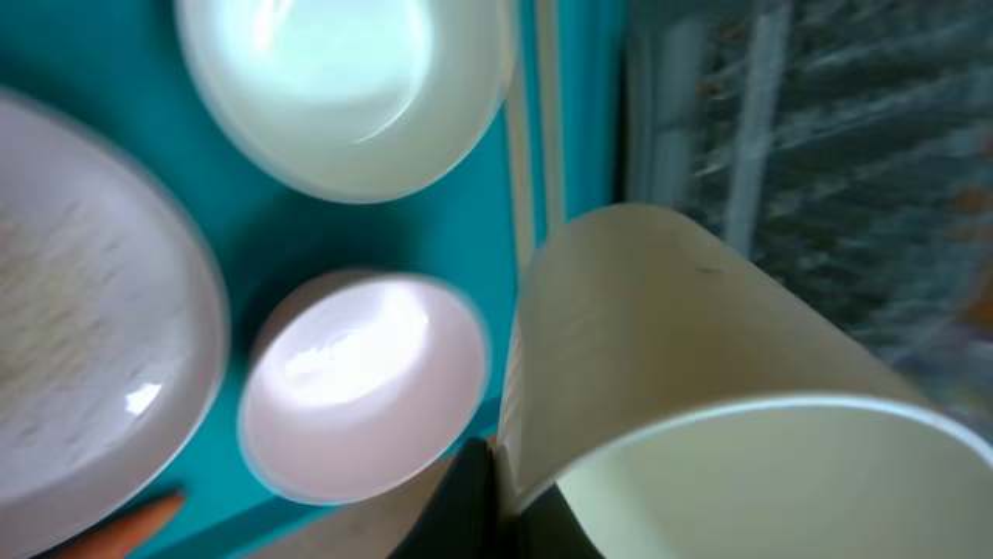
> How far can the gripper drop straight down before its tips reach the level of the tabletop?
176 mm
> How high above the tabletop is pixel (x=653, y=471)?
180 mm
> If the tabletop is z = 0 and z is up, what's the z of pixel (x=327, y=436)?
17 mm
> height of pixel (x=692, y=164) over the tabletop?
66 mm
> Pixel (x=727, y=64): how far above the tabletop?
79 mm
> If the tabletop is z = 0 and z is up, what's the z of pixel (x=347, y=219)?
0 mm
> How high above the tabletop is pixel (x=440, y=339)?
24 mm
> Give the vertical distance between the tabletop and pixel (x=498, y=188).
0 mm
